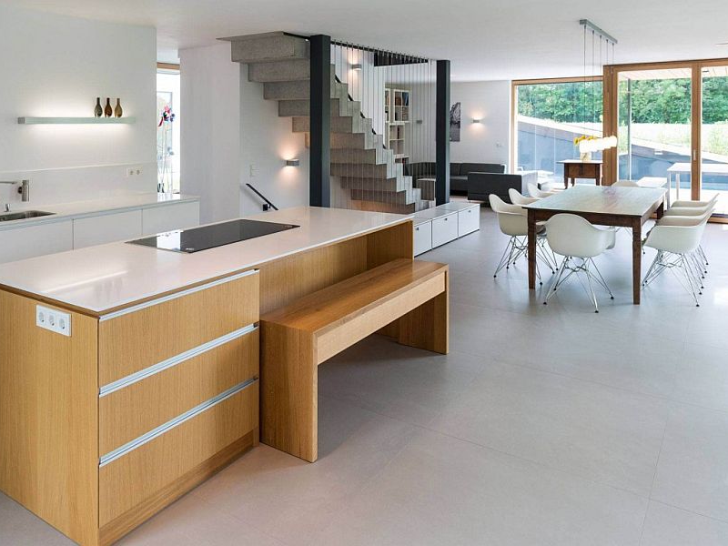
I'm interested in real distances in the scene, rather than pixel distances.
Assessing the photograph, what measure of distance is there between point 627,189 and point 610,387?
481 centimetres

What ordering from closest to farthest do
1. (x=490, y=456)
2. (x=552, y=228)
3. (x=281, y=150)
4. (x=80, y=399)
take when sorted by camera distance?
(x=80, y=399)
(x=490, y=456)
(x=552, y=228)
(x=281, y=150)

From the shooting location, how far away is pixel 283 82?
25.6ft

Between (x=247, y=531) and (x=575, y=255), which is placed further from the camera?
(x=575, y=255)

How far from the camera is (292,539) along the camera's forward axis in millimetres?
2382

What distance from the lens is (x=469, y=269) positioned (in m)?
6.98

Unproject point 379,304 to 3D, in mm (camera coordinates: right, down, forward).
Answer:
(83, 173, 3461)

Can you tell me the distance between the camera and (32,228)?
14.8ft

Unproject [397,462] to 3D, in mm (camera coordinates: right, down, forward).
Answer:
(156, 889, 2949)

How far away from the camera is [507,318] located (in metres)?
5.20

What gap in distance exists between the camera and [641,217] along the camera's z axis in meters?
5.48

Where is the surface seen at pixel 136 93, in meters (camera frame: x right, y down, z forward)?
(-2.25, -1.78, 6.22)

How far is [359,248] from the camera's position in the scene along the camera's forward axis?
4527 mm

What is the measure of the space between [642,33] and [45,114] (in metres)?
6.42

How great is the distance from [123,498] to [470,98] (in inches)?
537

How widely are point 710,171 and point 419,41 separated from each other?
584 centimetres

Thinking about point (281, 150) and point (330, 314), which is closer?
point (330, 314)

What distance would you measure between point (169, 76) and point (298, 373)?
9.04 m

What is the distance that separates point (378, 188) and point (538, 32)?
296 cm

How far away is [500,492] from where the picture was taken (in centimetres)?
269

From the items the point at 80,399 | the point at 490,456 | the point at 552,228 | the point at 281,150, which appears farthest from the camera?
the point at 281,150

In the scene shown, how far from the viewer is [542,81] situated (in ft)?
44.7

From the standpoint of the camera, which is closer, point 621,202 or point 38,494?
point 38,494
